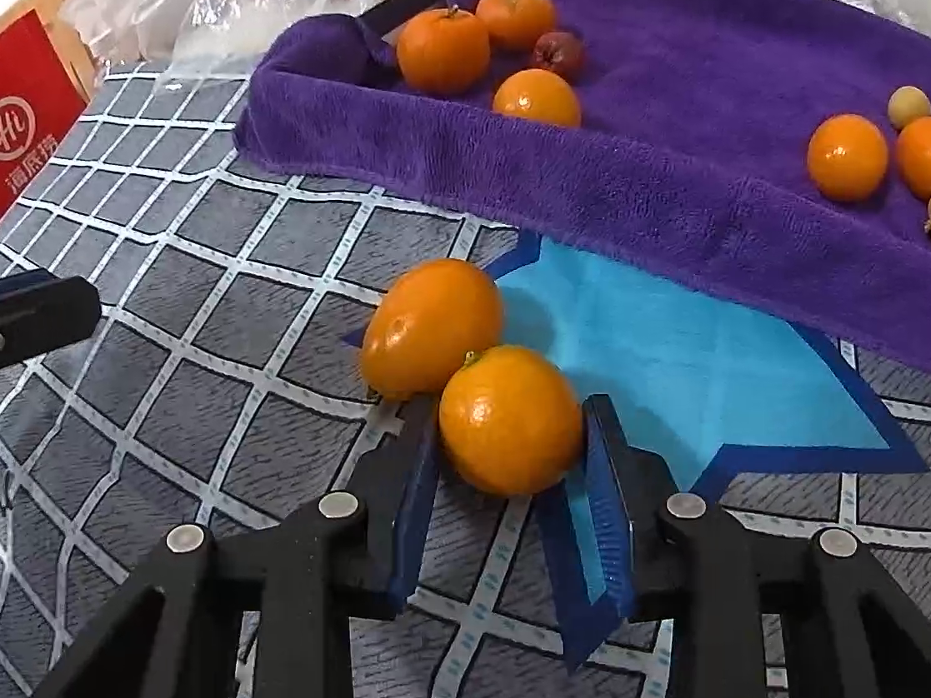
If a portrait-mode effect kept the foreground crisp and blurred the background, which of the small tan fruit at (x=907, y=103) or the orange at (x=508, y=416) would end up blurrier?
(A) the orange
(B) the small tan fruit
(B)
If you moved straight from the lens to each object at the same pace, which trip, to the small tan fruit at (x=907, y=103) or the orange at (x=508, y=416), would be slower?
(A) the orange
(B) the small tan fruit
(B)
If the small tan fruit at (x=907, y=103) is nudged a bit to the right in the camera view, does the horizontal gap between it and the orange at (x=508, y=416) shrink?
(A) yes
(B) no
(B)
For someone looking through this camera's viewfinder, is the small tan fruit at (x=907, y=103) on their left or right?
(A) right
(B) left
(A)
